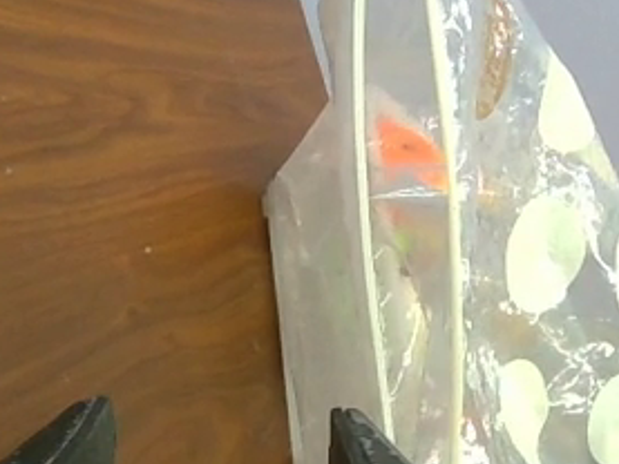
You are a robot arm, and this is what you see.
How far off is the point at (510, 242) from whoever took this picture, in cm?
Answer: Approximately 25.1 centimeters.
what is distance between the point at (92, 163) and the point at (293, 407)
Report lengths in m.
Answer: About 0.211 meters, straight-line.
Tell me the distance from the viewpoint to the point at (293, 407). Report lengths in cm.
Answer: The depth is 56.5 centimeters.
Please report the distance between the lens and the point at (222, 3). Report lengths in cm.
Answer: Its depth is about 67.0 centimeters.
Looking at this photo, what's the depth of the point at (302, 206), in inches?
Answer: 23.5 inches, roughly.
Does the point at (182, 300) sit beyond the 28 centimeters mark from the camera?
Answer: Yes.
